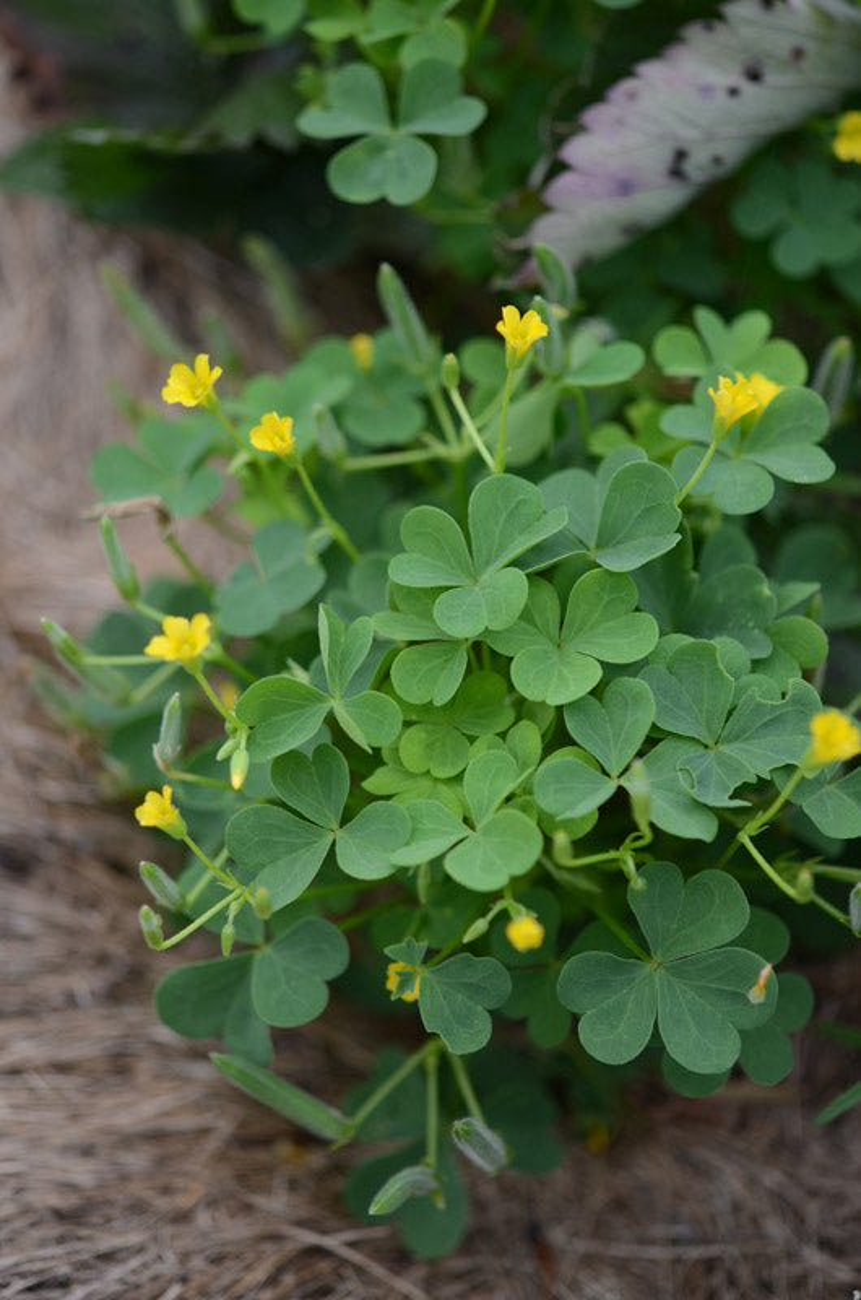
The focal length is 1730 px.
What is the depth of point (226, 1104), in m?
0.241
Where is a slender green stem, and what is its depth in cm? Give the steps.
Location: (432, 1109)
Edge pixels: (432, 1052), (432, 1169)
Apparent size = 1169 − 1052 = 117 px
Physical size ≈ 1.4 cm
Distance from the camera = focal length × physical size ÷ apparent size = 1730 × 1.4 ÷ 117 = 20.7 cm
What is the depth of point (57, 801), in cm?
26.3
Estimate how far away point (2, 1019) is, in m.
0.241
